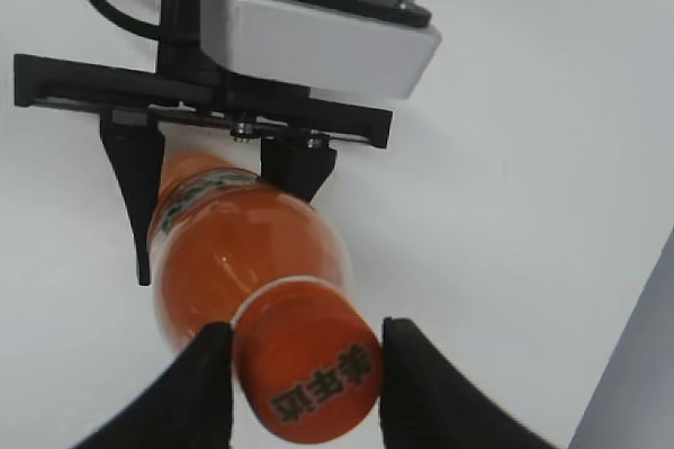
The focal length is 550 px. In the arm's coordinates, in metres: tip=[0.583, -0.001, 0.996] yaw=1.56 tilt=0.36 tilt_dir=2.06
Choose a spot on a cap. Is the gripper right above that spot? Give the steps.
Cap: at (307, 364)
Where the gripper would land: (311, 364)
Offset right in the picture ≈ -0.005 m
Offset up in the picture ≈ 0.007 m
Picture right, in the arm's axes = (cos(yaw), sin(yaw)) = (cos(1.56), sin(1.56)) = (0.011, 1.000)
Picture up, in the arm's axes = (-sin(yaw), cos(yaw)) = (-1.000, 0.011)
Move = offset right × picture right + offset up × picture up = -0.005 × (0.011, 1.000) + 0.007 × (-1.000, 0.011) = (-0.007, -0.005) m
Target = tip + move = (0.583, -0.001) + (-0.007, -0.005) = (0.576, -0.006) m
Distance to move = √((-0.007)² + (-0.005)²) = 0.009 m
Lined up (within 0.02 m)? 0.009 < 0.02, so yes
